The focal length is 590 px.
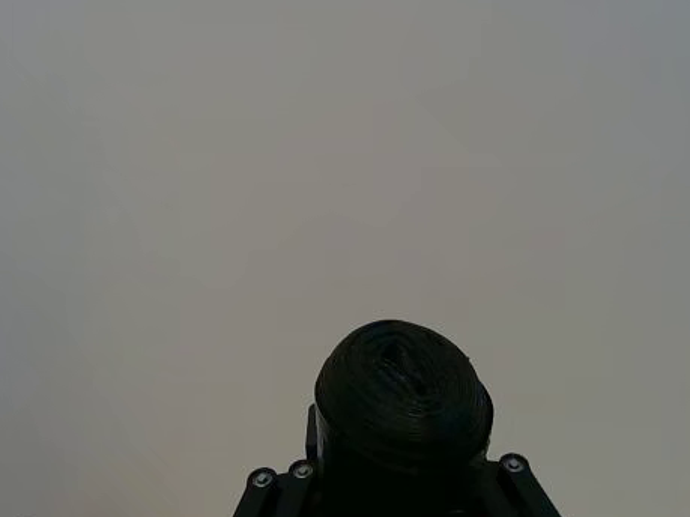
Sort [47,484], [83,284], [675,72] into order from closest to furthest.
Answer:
[675,72] < [83,284] < [47,484]

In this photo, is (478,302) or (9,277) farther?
(9,277)

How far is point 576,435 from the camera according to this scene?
0.35 metres

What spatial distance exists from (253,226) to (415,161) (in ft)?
0.33

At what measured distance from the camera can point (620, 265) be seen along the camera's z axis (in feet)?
1.06

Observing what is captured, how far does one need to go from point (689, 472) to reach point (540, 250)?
0.533 ft

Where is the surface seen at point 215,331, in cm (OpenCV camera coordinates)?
(-7.8, 4.4, 36.4)

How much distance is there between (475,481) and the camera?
4.89 inches

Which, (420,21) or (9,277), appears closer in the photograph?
(420,21)

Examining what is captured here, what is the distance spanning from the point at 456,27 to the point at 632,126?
0.11 m

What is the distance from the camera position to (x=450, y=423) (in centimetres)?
11.4

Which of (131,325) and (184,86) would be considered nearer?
(184,86)

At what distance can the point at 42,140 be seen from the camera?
352 mm

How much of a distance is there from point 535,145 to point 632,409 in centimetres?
16.5

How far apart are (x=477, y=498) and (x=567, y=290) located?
0.23 m

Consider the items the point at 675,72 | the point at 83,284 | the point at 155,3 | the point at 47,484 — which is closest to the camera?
the point at 675,72

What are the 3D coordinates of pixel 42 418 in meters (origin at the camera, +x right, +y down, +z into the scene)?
(-0.194, 0.102, 0.392)

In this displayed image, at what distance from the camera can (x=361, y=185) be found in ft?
1.09

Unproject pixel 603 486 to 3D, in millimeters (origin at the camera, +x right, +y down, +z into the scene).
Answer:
(155, 137, 355)

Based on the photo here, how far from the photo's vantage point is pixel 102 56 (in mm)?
336

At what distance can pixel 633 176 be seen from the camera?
0.31m

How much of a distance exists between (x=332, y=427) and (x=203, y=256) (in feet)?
0.83

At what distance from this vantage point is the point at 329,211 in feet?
1.11
